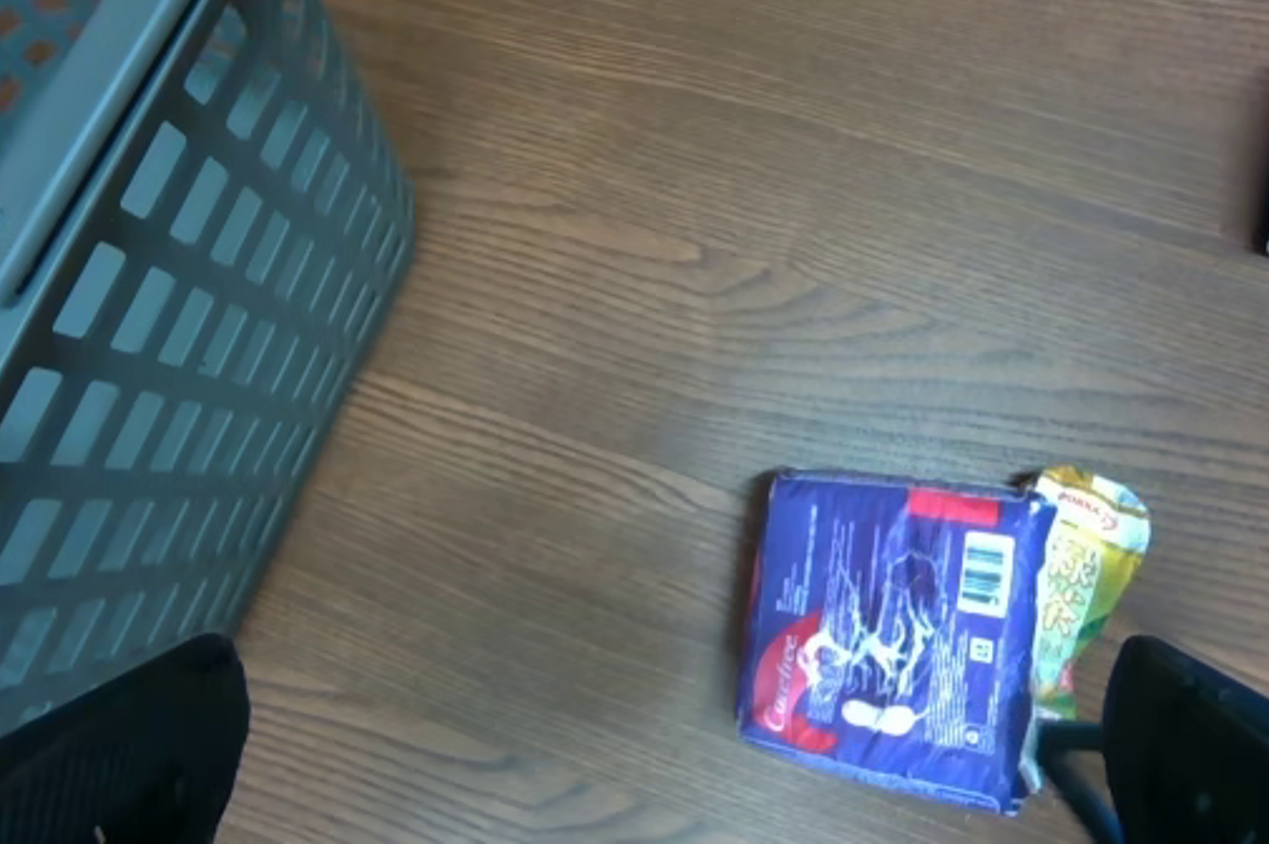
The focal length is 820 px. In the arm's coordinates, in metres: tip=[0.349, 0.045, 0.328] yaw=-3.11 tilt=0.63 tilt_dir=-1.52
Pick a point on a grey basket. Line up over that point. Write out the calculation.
Grey basket: pixel (71, 124)
Going straight down, the gripper lands at: (664, 572)
Error right in the image: about -0.133 m
Error up in the image: about 0.106 m
Image right, in the arm's axes = (cos(yaw), sin(yaw)) = (cos(-3.11), sin(-3.11)) = (-1.000, -0.032)
Image up, in the arm's axes = (-sin(yaw), cos(yaw)) = (0.032, -1.000)
Move = error right * image right + error up * image up = -0.133 * (-1.000, -0.032) + 0.106 * (0.032, -1.000) = (0.136, -0.102) m
Target = tip + move = (0.349, 0.045) + (0.136, -0.102) = (0.485, -0.057) m
Distance to move = sqrt(0.136^2 + (-0.102)^2) = 0.170 m
Lined up before moving (within 0.02 m)? 0.170 >= 0.02, so no
